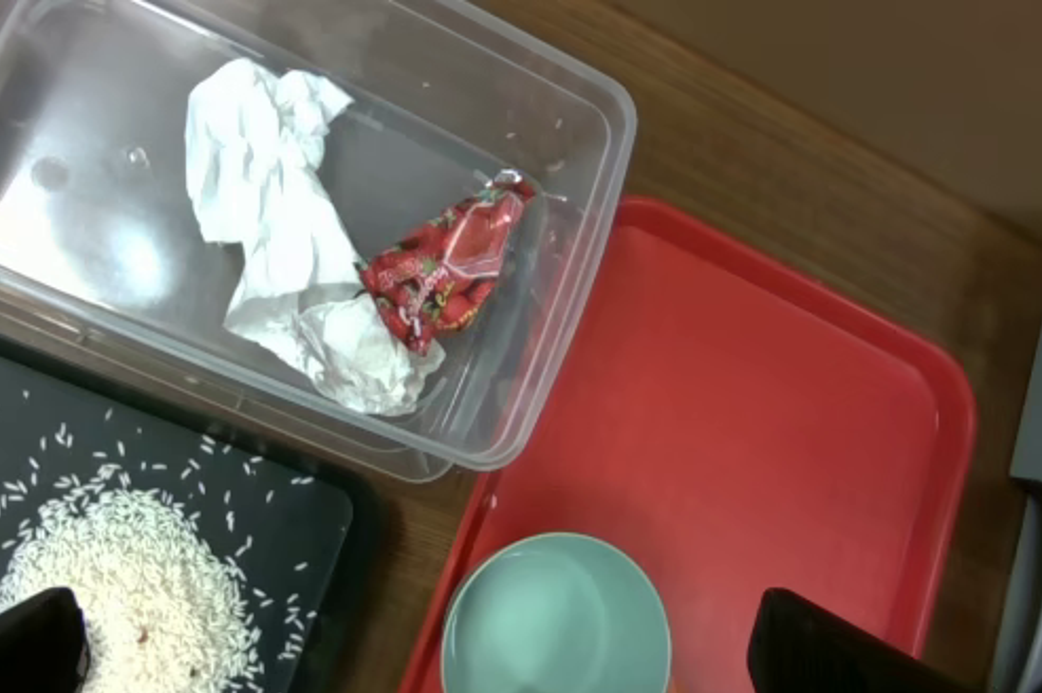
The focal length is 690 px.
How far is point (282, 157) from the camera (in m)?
0.332
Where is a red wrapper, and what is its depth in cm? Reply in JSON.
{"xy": [430, 282], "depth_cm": 35.3}
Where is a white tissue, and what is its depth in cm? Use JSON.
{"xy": [261, 117], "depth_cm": 33.4}
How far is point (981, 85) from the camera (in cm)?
38.7
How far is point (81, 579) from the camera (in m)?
0.331
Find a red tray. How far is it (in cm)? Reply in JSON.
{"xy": [749, 446], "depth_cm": 41.8}
